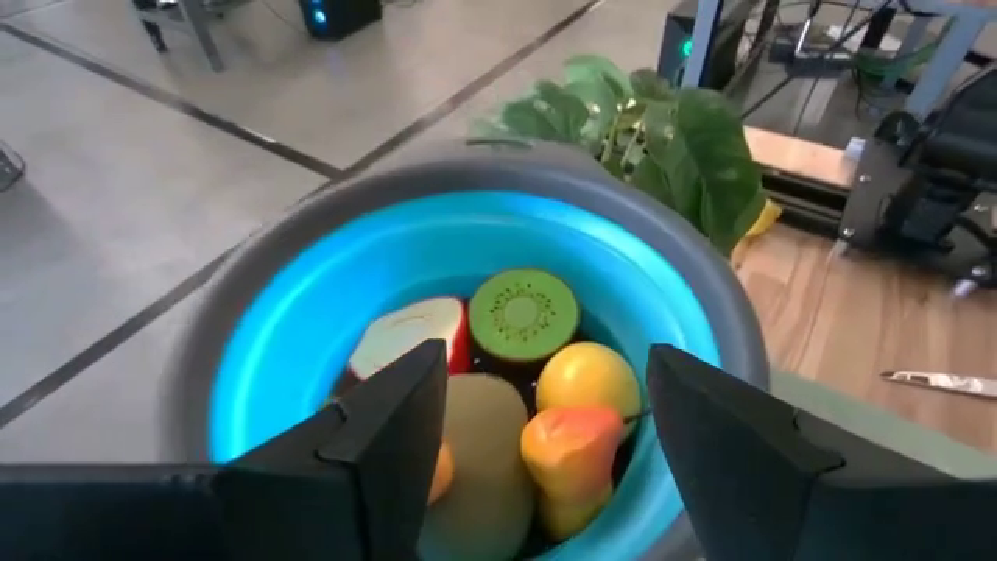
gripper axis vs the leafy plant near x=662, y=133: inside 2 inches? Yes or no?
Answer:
no
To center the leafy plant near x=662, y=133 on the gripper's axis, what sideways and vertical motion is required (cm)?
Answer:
8 centimetres to the right; 4 centimetres up
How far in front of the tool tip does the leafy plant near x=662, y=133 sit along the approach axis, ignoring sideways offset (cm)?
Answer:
~20 centimetres
